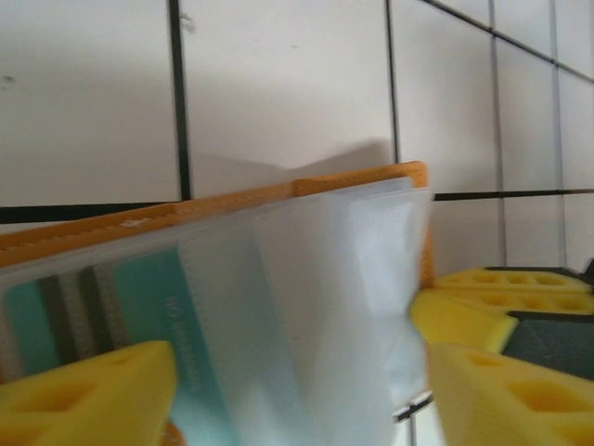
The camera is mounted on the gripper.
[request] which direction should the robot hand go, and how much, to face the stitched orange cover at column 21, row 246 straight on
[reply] left 65 millimeters and up 30 millimeters
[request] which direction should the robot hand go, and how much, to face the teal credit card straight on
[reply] left 50 millimeters and up 16 millimeters
